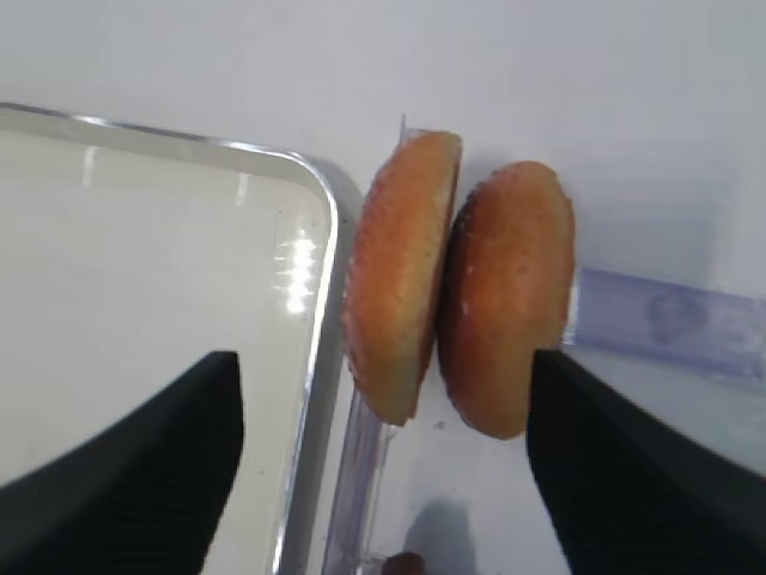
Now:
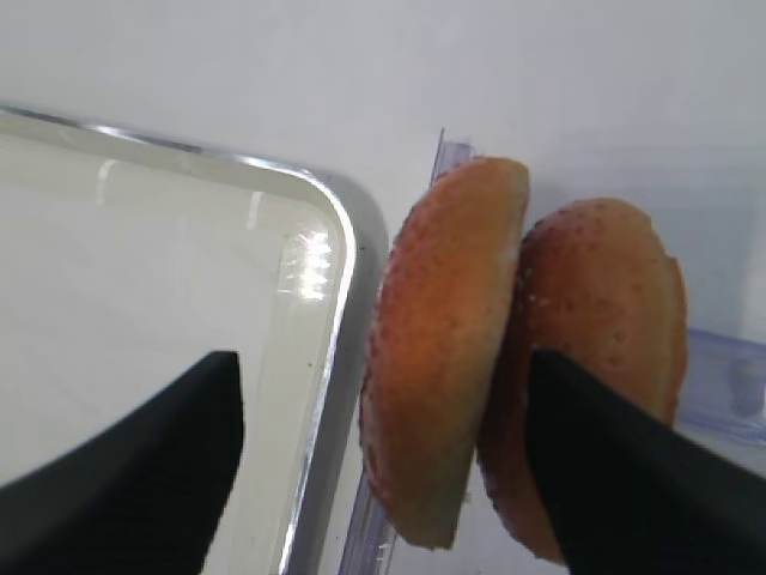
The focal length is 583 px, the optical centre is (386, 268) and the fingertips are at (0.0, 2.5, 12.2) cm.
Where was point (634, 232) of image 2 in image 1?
[540, 181]
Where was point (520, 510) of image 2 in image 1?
[470, 400]
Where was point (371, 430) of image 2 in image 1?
[352, 334]
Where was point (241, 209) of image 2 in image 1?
[232, 189]
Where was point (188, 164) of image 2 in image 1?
[186, 151]
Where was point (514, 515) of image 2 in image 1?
[467, 406]
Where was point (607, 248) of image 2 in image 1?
[520, 193]
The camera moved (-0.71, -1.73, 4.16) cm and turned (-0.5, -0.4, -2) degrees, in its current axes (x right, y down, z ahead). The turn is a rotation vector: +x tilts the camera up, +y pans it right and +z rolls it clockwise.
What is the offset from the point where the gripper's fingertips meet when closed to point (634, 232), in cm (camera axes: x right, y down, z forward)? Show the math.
Match in image 1: (540, 181)
Lens distortion: small
Corrected for the turn = (540, 181) rotated by (0.5, 0.4, 2) degrees = (548, 181)
Disparity in x = 548 - 634 = -86 px
Pixels from centre = 548 - 386 = 162 px
Depth = (focal length · move right - pixels from centre · move ahead) / disparity = (583 · (-0.71) - 162 · 4.16) / (-86) = (-413.93 - 673.92) / (-86) = -1087.85 / (-86) = 12.6 cm
Right of the camera = (x - centre x) · depth / focal length = (634 - 386) · 12.6 / 583 = 5.4 cm
Down from the camera = (y - centre y) · depth / focal length = (232 - 268) · 12.6 / 583 = -0.8 cm
From the fingertips = (right, down, depth) - fingertips = (5.4, -0.8, 12.6) - (0.0, 2.5, 12.2) = (5.4, -3.3, 0.4) cm
Between the fingers? no
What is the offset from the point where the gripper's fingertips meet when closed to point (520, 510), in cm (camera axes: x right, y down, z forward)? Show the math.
Match in image 1: (470, 400)
Lens distortion: small
Corrected for the turn = (470, 400) rotated by (0.5, 0.4, 2) degrees = (469, 398)
Disparity in y = 398 - 510 = -112 px
Pixels from centre = 398 - 268 = 130 px
Depth = (focal length · move down - pixels from centre · move ahead) / disparity = (583 · (-1.73) - 130 · 4.16) / (-112) = (-1008.59 - 540.8) / (-112) = -1549.39 / (-112) = 13.8 cm
Right of the camera = (x - centre x) · depth / focal length = (520 - 386) · 13.8 / 583 = 3.2 cm
Down from the camera = (y - centre y) · depth / focal length = (510 - 268) · 13.8 / 583 = 5.7 cm
From the fingertips = (right, down, depth) - fingertips = (3.2, 5.7, 13.8) - (0.0, 2.5, 12.2) = (3.2, 3.2, 1.6) cm
Between the fingers? no
